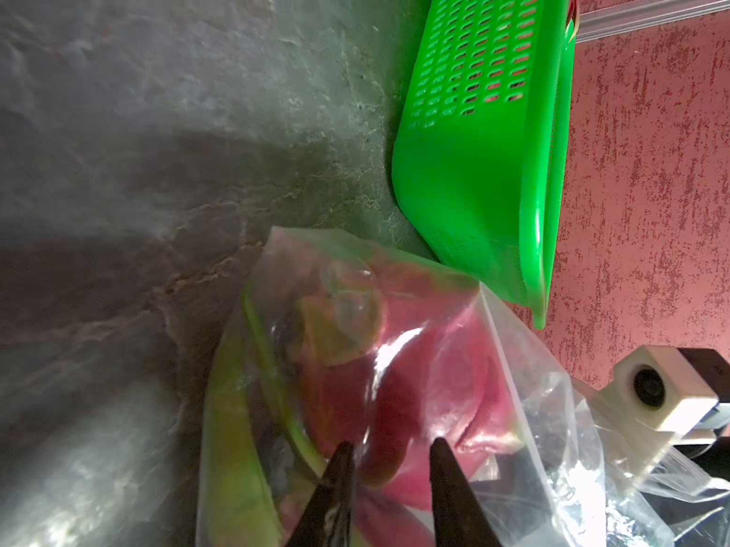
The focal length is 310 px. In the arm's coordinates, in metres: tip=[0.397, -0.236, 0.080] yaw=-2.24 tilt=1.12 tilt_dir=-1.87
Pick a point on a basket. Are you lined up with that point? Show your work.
Basket: pixel (482, 136)
Going straight down, the gripper lands at: (394, 455)
Gap right in the image: about 0.086 m
Gap up in the image: about 0.106 m
Image right, in the arm's axes = (cos(yaw), sin(yaw)) = (cos(-2.24), sin(-2.24)) = (-0.620, -0.784)
Image up, in the arm's axes = (-sin(yaw), cos(yaw)) = (0.784, -0.620)
Move = gap right * image right + gap up * image up = 0.086 * (-0.620, -0.784) + 0.106 * (0.784, -0.620) = (0.030, -0.133) m
Goal = tip + move = (0.397, -0.236) + (0.030, -0.133) = (0.427, -0.369) m
Length of the move = sqrt(0.030^2 + (-0.133)^2) = 0.136 m
Lined up (within 0.02 m)? 0.136 >= 0.02, so no
